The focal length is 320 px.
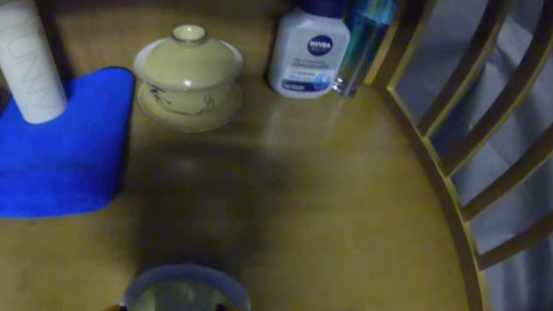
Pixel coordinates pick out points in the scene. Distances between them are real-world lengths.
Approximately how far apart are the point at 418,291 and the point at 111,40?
343mm

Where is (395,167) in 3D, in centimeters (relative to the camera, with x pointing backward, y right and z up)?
(-27.9, 11.3, -1.0)

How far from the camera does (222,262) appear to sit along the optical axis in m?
0.185

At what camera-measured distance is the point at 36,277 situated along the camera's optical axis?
0.465 feet

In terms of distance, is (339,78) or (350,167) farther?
(339,78)

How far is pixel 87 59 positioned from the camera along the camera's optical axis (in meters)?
0.240

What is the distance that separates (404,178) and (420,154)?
0.038 m

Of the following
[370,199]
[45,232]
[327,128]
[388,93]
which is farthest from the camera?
[388,93]

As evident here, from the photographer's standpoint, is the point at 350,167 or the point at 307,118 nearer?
the point at 350,167

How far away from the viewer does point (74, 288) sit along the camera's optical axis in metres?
0.147

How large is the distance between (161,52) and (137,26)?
2.01 inches

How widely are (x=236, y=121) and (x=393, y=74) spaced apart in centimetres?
18.5

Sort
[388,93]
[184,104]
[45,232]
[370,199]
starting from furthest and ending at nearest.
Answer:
[388,93] → [370,199] → [184,104] → [45,232]

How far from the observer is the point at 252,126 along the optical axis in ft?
0.891

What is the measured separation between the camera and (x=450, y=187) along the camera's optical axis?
0.250 m

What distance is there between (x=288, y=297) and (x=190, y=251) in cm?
7.2

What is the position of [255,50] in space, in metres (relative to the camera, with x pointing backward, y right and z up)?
(-0.284, -0.014, 0.114)

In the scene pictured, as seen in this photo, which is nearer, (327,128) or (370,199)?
(370,199)

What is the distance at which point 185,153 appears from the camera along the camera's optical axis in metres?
0.237

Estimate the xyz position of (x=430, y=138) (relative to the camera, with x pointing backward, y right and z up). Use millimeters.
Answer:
(-278, 152, 22)

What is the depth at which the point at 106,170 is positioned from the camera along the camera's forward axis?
0.196 m

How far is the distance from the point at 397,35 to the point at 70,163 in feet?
1.094

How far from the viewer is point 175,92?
0.693 ft
